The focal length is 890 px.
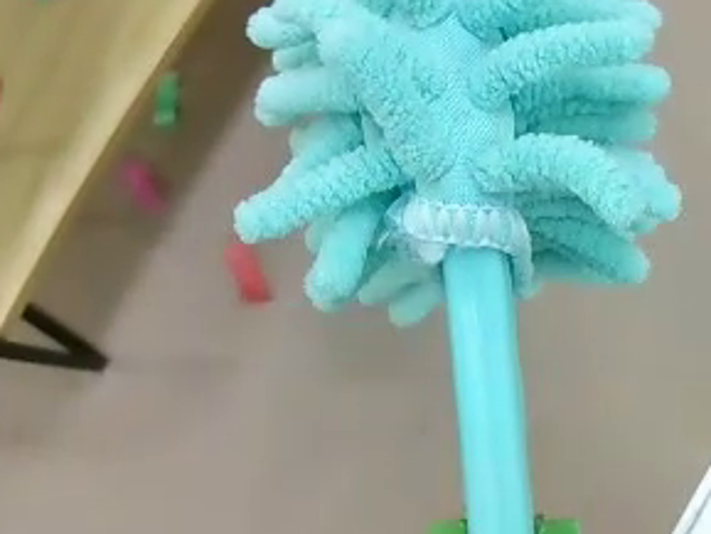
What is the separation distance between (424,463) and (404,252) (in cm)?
48.0

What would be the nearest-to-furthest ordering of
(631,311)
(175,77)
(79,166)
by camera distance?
1. (79,166)
2. (631,311)
3. (175,77)

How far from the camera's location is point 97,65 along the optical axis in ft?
1.579

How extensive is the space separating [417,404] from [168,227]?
216 millimetres

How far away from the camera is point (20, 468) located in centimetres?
61.5

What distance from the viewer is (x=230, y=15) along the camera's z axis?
0.654 meters

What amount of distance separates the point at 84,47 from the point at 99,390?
0.250 metres

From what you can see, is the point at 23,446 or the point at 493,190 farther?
the point at 23,446

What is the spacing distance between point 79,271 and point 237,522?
0.213m

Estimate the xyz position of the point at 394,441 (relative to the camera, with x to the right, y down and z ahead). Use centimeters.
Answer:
(2.5, 11.6, 58.6)

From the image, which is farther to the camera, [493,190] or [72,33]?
[72,33]

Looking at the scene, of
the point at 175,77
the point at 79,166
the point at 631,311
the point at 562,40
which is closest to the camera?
the point at 562,40

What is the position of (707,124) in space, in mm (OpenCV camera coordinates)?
(247, -104, 595)

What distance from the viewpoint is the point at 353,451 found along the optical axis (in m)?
0.588

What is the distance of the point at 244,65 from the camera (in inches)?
25.39

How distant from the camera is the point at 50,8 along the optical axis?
492mm

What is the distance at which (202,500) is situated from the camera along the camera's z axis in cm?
59.5

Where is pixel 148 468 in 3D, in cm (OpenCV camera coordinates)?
(-14.6, 13.9, 60.4)

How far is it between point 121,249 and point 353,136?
53.8cm

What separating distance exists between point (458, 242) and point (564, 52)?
0.093ft

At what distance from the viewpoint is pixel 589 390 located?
1.887ft

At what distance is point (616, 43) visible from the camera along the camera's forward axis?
11.2 cm

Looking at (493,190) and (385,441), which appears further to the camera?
(385,441)
